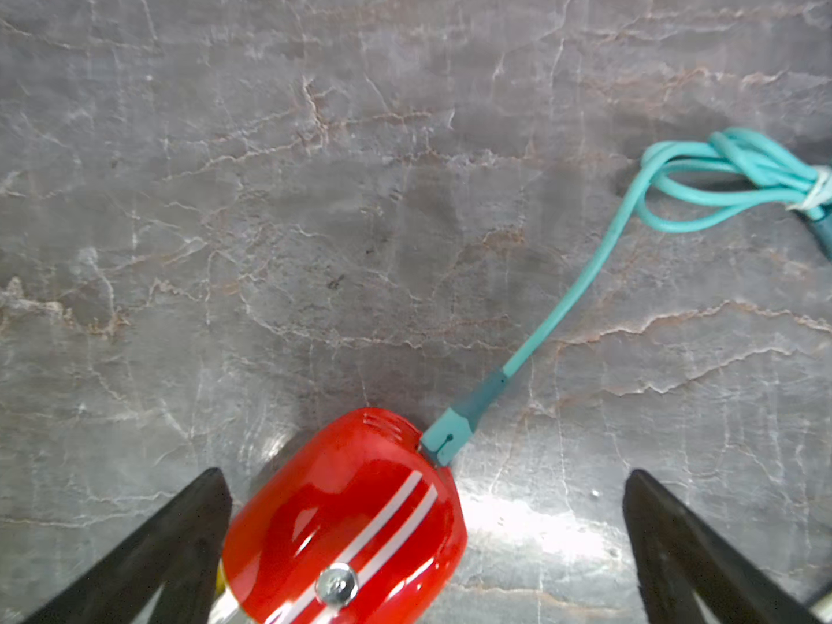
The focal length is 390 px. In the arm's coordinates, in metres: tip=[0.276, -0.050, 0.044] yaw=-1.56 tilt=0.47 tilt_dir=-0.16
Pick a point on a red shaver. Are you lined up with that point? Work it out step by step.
Red shaver: pixel (344, 530)
Where the gripper would land: (426, 480)
Error right in the image ≈ -0.020 m
Error up in the image ≈ -0.009 m
Image right, in the arm's axes = (cos(yaw), sin(yaw)) = (cos(-1.56), sin(-1.56)) = (0.011, -1.000)
Image up, in the arm's axes = (-sin(yaw), cos(yaw)) = (1.000, 0.011)
Move = error right × image right + error up × image up = -0.020 × (0.011, -1.000) + (-0.009) × (1.000, 0.011) = (-0.009, 0.020) m
Goal = tip + move = (0.276, -0.050) + (-0.009, 0.020) = (0.267, -0.030) m
Distance to move = √((-0.009)² + 0.020²) = 0.022 m
Lined up (within 0.02 m)? 0.022 ≥ 0.02, so no
